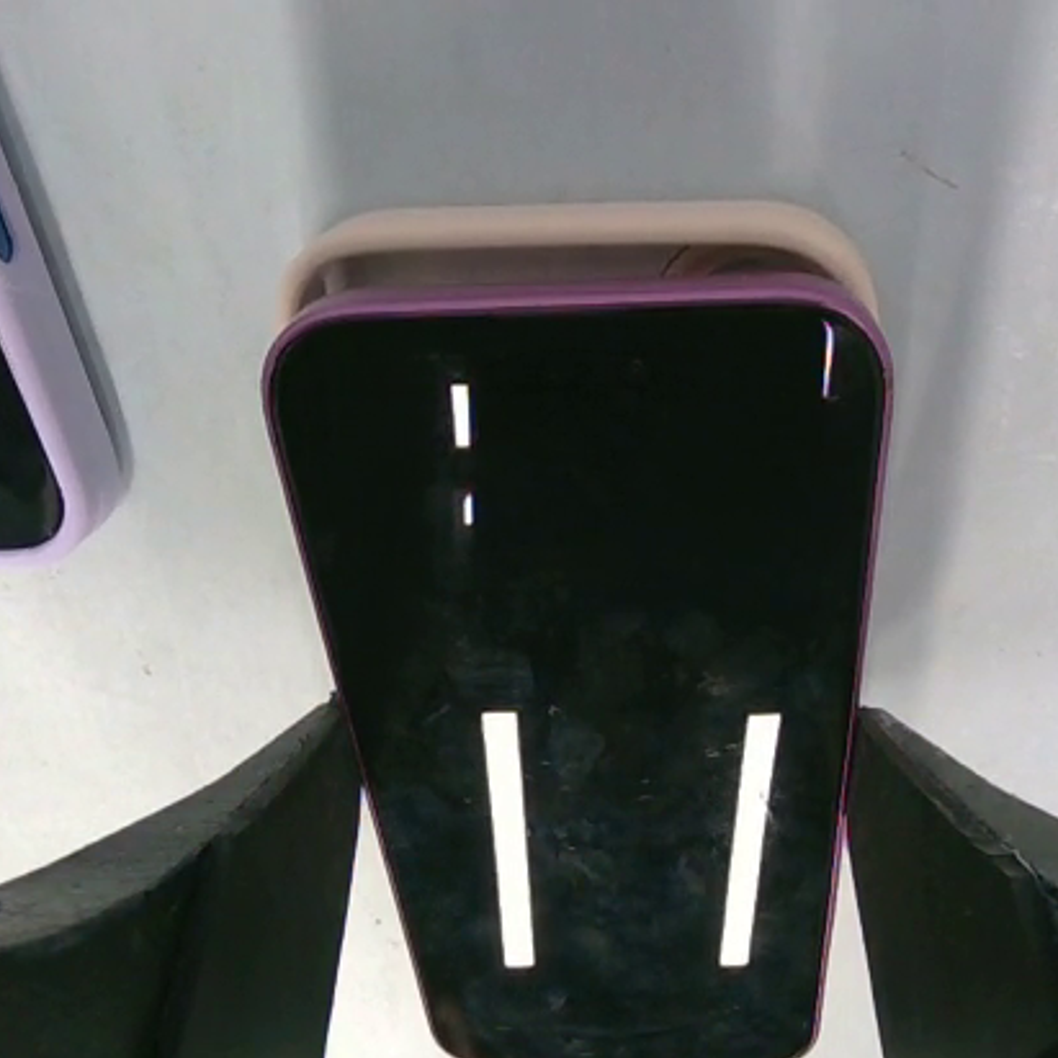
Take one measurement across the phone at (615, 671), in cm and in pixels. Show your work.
Physical size ≈ 6.9 cm
Endpoints: (335, 671), (858, 671)
Size in pixels = 858 - 335 = 523 px
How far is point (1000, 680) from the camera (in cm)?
15.5
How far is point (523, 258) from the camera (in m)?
0.12
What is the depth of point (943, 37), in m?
0.11
